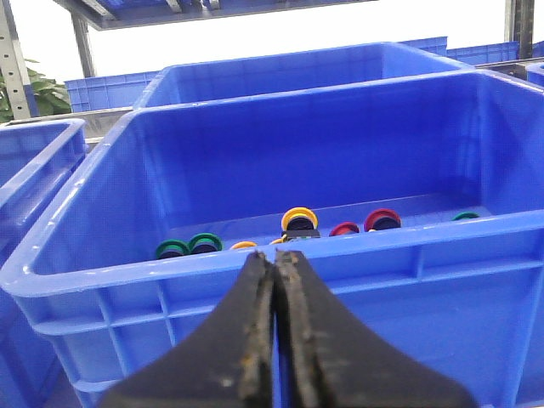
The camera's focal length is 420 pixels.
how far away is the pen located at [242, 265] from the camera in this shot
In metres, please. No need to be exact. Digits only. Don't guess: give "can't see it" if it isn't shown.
can't see it
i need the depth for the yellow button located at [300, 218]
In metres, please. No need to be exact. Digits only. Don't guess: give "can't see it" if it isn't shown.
0.43
